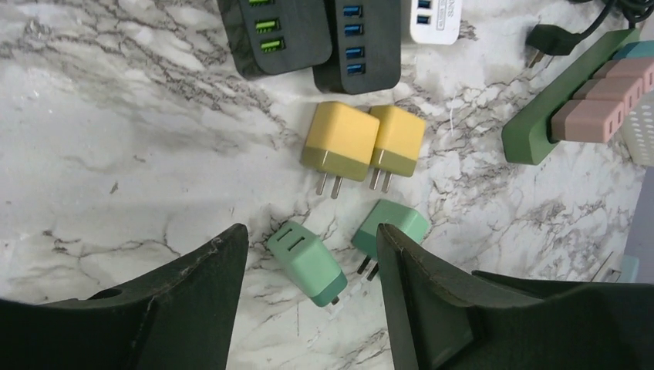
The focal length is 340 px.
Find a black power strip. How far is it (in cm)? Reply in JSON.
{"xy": [275, 28], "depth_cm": 17.2}
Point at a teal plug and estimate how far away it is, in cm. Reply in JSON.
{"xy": [296, 246], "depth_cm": 20.4}
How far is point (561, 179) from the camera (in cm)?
44.1
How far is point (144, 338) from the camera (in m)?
0.063
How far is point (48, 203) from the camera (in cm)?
16.1
